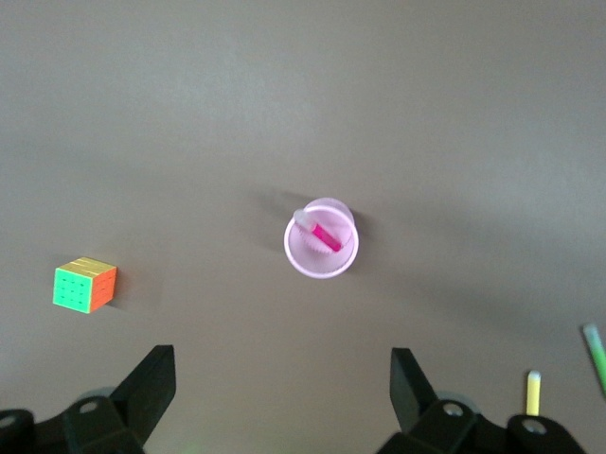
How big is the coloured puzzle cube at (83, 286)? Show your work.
Actual size: about 8.4 cm
Edge pixels: (80, 310), (88, 258)
Size in pixels = sqrt((88 - 80)^2 + (310 - 258)^2) = 53 px
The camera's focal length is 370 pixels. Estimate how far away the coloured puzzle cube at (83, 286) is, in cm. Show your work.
Depth = focal length * actual size / size in pixels = 370 * 8.4 / 53 = 58.6 cm
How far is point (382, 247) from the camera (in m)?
0.536
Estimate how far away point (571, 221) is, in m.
0.497
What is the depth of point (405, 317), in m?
0.555
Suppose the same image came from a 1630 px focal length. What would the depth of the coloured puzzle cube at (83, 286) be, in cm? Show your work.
Depth = focal length * actual size / size in pixels = 1630 * 8.4 / 53 = 258.3 cm
